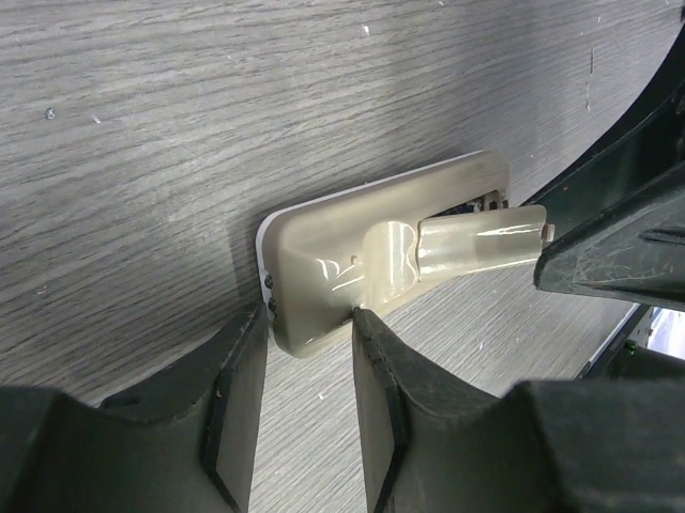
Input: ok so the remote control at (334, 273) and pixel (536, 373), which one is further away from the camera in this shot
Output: Pixel (536, 373) is more distant.
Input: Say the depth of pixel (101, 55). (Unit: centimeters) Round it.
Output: 10 cm.
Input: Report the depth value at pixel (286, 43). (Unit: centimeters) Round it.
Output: 14 cm from the camera.
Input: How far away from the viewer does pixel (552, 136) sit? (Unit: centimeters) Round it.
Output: The depth is 28 cm.
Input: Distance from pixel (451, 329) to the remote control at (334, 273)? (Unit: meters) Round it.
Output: It's about 0.12 m.
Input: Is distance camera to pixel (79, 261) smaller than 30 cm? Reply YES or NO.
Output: YES
